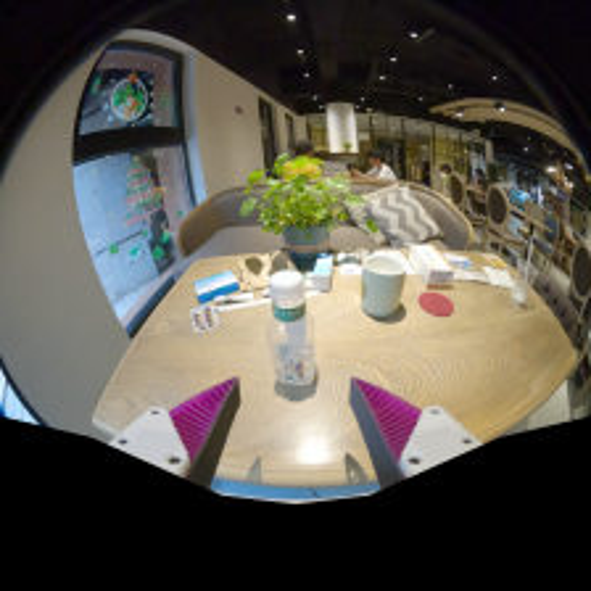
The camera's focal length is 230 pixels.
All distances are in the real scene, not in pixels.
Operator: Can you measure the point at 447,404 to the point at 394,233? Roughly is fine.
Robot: 115cm
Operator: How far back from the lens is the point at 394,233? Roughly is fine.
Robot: 121cm
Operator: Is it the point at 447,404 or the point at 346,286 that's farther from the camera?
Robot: the point at 346,286
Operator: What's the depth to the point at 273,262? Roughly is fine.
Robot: 59cm
